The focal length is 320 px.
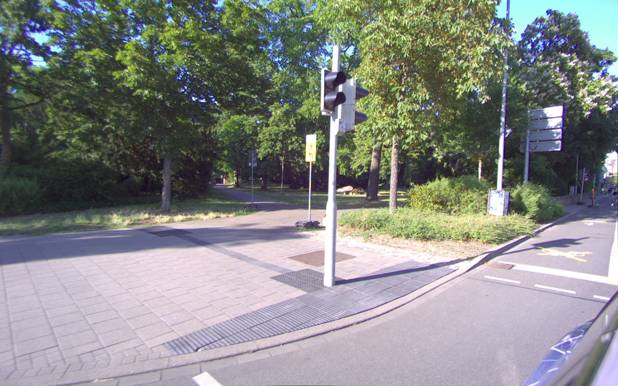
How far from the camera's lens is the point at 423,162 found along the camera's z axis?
65263 millimetres

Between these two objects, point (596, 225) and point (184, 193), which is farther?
point (184, 193)

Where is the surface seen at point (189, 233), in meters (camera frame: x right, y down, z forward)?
(-3.10, 1.14, 8.58)

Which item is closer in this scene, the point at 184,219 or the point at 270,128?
the point at 184,219

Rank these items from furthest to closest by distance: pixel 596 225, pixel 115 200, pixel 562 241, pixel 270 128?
1. pixel 270 128
2. pixel 115 200
3. pixel 596 225
4. pixel 562 241

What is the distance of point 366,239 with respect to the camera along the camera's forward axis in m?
8.31

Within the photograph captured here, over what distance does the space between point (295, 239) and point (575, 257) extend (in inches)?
242

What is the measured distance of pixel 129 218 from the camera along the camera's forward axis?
11345 millimetres

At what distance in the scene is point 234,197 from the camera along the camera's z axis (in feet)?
79.1

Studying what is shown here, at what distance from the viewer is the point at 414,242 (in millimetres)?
7759

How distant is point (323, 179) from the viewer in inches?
2171

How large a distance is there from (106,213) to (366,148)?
2545cm

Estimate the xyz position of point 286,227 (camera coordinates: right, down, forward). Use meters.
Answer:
(-0.56, 1.17, 10.12)

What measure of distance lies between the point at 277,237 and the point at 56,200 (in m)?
10.8

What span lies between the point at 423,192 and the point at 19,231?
13240mm

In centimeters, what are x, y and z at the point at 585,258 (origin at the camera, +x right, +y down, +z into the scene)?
(583, 139, 664)

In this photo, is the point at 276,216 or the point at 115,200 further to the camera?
the point at 115,200

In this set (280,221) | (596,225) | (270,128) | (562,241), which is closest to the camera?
(562,241)

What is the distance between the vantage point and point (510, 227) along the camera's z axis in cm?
950

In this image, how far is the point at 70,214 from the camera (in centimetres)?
1170

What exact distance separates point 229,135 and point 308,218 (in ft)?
108

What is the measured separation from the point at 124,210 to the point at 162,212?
1701 millimetres

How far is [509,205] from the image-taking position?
1278 centimetres
